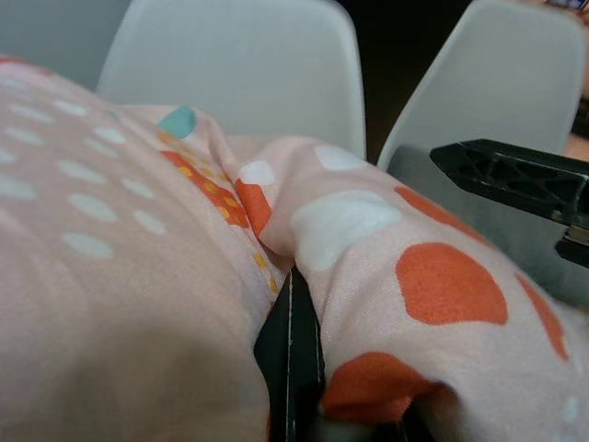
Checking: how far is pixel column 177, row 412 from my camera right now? About 63 millimetres
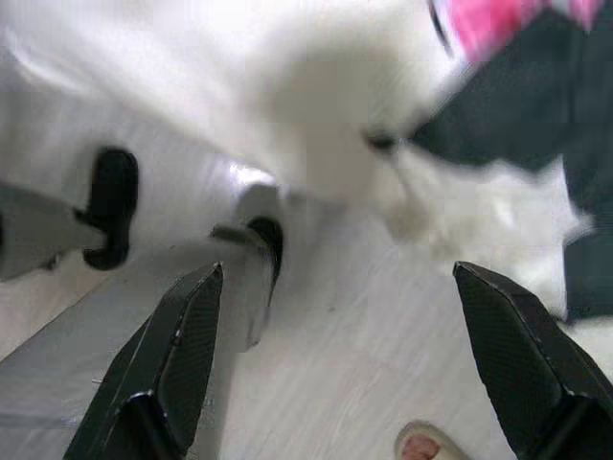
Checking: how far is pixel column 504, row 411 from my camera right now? About 86 millimetres
